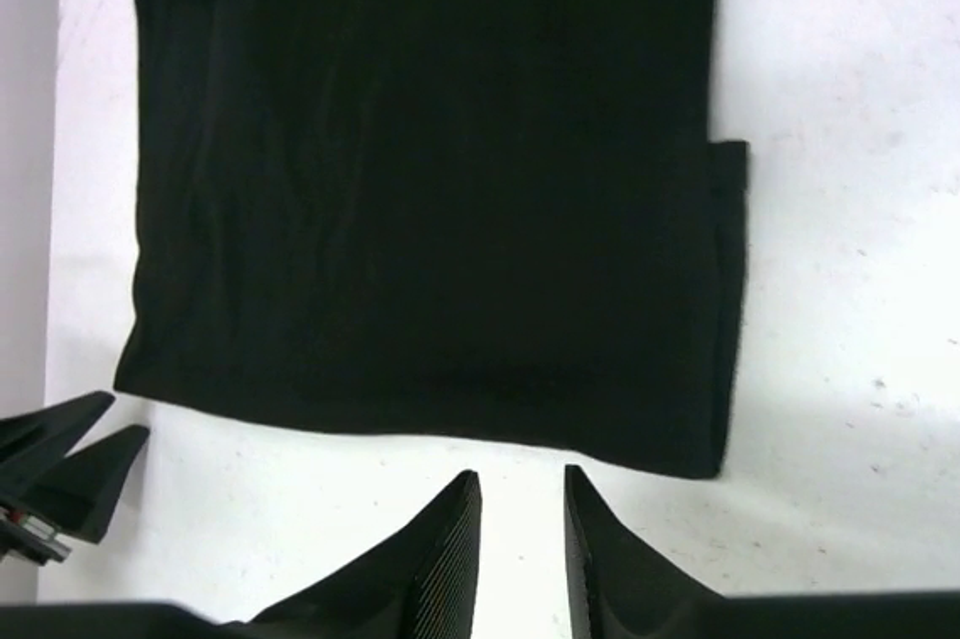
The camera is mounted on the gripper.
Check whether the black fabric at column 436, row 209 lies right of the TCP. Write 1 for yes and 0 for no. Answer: 0
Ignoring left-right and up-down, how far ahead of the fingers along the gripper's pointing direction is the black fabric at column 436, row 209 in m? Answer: The black fabric at column 436, row 209 is 0.158 m ahead.
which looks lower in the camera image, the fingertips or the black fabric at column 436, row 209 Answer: In the camera image, the fingertips appear lower than the black fabric at column 436, row 209.
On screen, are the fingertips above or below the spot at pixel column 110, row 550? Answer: In the shot, the fingertips are above the spot at pixel column 110, row 550.
